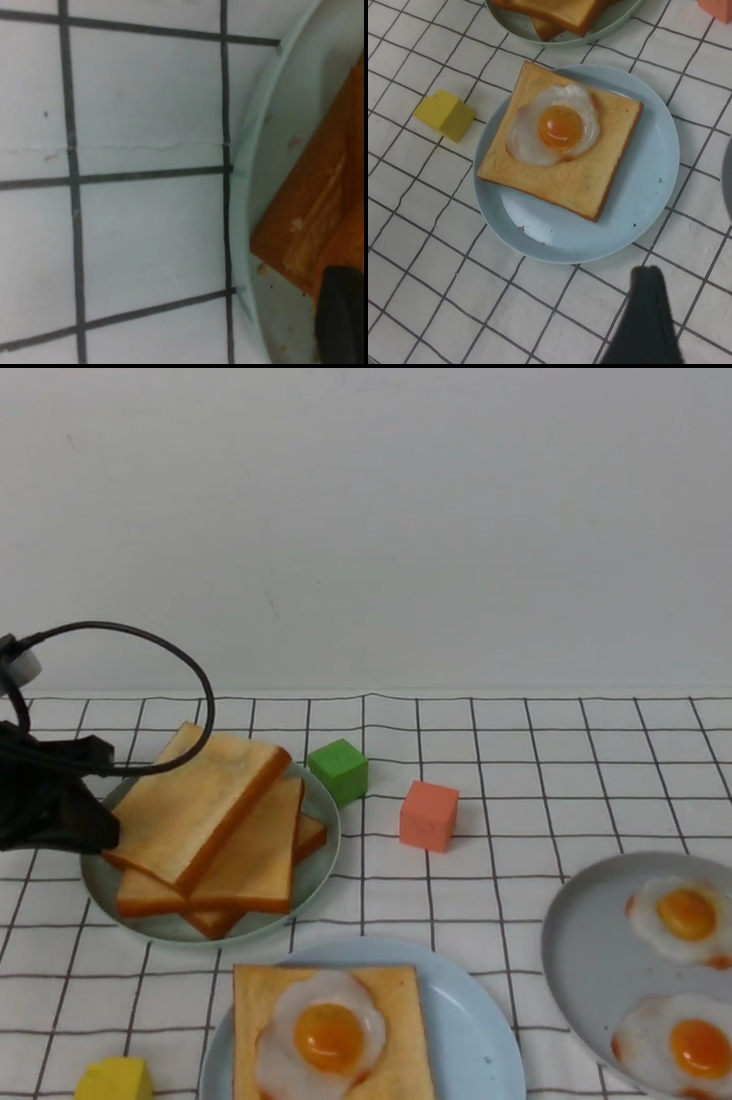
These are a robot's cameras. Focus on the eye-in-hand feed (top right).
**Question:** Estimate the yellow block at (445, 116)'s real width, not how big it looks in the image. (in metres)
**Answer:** roughly 0.050 metres

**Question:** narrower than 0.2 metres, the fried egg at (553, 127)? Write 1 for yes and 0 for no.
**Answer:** 1

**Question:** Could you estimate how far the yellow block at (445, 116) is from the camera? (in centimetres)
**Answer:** roughly 44.2 centimetres

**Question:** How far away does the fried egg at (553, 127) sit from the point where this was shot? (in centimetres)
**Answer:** roughly 40.4 centimetres

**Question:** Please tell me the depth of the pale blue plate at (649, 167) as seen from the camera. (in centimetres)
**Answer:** roughly 40.6 centimetres

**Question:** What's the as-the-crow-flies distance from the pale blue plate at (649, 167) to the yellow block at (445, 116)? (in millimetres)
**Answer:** roughly 202 millimetres

